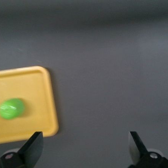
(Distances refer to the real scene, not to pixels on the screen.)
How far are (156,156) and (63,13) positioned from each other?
1.814 feet

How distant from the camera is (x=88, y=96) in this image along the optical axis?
0.563 m

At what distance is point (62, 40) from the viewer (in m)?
0.546

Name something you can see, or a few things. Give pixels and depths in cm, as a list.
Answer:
- apple [11,108]: 52.6 cm
- tray [20,75]: 56.0 cm

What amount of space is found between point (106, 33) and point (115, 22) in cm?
5.1

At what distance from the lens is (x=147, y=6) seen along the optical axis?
0.532m

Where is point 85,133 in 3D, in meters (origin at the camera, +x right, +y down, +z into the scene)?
(0.005, 0.197, 0.576)

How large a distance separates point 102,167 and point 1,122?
0.440 metres

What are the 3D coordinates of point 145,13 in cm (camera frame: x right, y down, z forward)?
(23.0, -26.4, 53.5)

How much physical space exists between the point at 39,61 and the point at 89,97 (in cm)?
23.3

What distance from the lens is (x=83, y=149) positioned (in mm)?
581

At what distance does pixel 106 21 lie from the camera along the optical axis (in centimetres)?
53.8

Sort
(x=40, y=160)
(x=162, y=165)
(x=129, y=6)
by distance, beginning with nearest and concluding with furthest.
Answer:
(x=162, y=165) → (x=129, y=6) → (x=40, y=160)

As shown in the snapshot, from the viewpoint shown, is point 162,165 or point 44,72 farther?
point 44,72

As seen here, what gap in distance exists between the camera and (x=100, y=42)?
545mm

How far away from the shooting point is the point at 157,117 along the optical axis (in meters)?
0.569

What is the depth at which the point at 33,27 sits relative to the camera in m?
0.543
